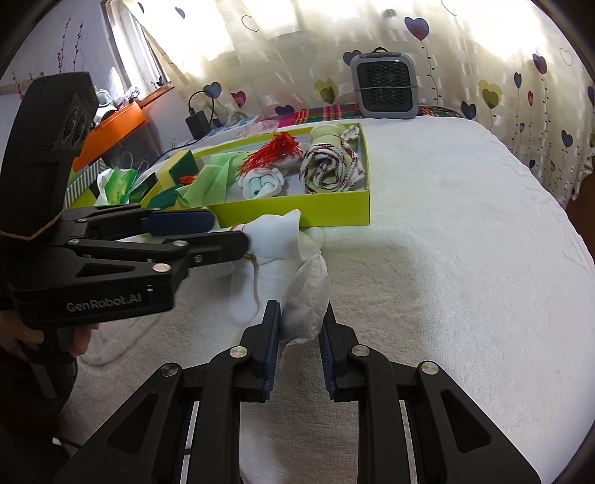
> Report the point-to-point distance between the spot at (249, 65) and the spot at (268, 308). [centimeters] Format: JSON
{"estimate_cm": 54.7}
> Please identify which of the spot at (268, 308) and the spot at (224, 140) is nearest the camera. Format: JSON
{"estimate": "spot at (268, 308)"}
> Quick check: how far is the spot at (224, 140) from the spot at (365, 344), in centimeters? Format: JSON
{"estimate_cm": 50.1}
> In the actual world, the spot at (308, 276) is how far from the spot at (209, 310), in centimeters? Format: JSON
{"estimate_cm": 9.5}
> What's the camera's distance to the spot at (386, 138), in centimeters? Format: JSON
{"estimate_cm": 27.3}
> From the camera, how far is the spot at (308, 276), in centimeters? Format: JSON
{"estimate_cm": 10.3}
